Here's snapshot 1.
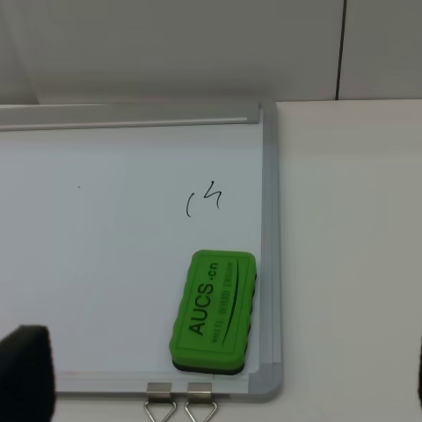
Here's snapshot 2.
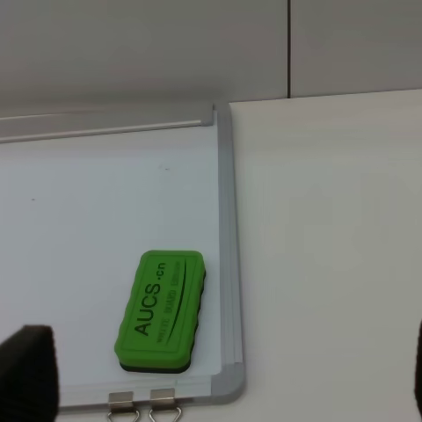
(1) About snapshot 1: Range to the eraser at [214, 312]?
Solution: The eraser at [214, 312] sits about 41.9 cm away.
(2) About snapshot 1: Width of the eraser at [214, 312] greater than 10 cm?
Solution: no
